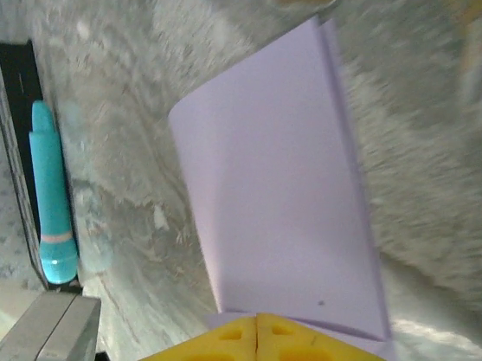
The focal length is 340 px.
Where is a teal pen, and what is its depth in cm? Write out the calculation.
Location: (57, 244)
Edges: (45, 103), (61, 283)
Size in the image = sqrt((61 - 45)^2 + (283 - 103)^2) = 181 px
Actual size: about 23.7 cm
Depth = focal length * actual size / size in the image = 340 * 23.7 / 181 = 44.5 cm
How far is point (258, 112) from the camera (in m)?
0.132
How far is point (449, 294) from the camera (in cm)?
8.8
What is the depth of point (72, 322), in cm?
12.4
